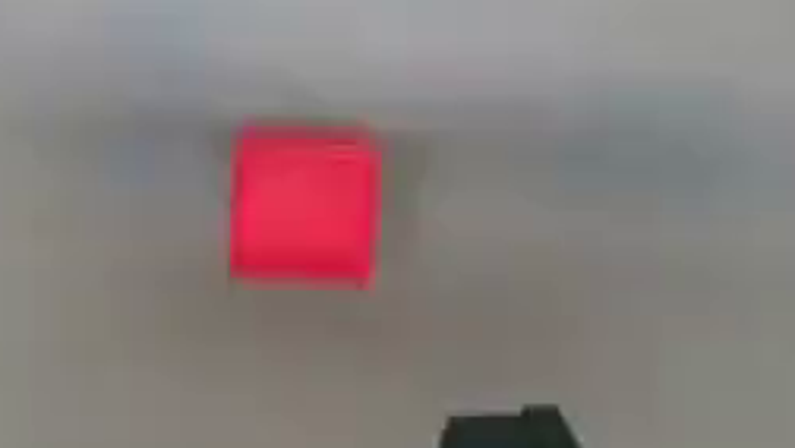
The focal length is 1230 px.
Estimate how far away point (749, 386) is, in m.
0.52
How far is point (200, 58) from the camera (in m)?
0.52
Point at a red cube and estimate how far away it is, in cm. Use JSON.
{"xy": [307, 181], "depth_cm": 43.1}
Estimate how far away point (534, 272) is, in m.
0.52
